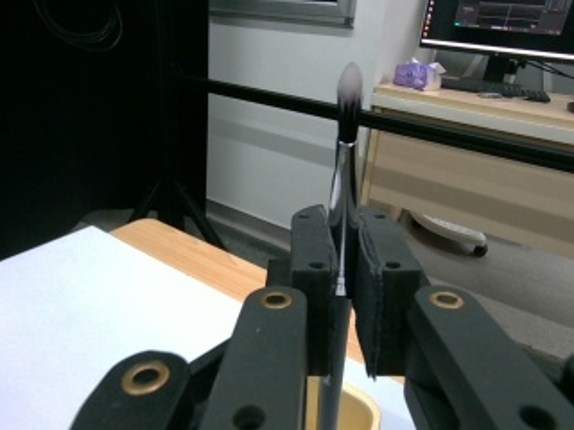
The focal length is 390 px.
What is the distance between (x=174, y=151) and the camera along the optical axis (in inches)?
60.94

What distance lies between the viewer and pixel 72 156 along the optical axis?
4.537ft

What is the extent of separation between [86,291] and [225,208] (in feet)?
4.853

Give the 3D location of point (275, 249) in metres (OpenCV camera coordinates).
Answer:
(-0.049, 0.157, 1.752)

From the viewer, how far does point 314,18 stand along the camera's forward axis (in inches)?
52.79

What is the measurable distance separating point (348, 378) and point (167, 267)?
27.6 centimetres

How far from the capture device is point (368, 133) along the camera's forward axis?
141.1 cm

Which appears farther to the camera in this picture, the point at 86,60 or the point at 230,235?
the point at 230,235

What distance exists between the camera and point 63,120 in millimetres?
1325

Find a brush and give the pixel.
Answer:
(345, 126)

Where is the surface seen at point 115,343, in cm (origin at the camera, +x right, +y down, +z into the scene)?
(-17.3, 13.0, 40.3)

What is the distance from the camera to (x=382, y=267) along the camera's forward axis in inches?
2.99

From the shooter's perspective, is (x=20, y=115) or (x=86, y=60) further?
(x=86, y=60)

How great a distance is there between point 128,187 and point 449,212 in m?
1.237

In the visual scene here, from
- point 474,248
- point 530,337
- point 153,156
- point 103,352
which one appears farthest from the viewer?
point 474,248

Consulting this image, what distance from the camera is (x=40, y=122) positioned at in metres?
1.270

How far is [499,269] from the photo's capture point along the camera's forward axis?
66.70 inches

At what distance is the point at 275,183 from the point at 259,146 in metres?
0.177
